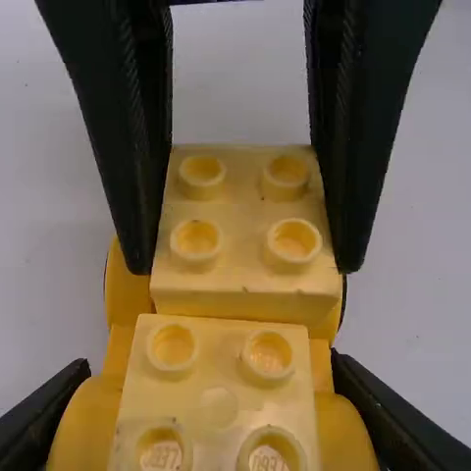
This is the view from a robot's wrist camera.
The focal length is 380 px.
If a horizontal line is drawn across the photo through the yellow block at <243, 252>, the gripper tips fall below it.
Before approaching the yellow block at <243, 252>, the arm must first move 0.6 centimeters to the right and 3.9 centimeters up.
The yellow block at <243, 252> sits 7.1 centimeters from the camera.
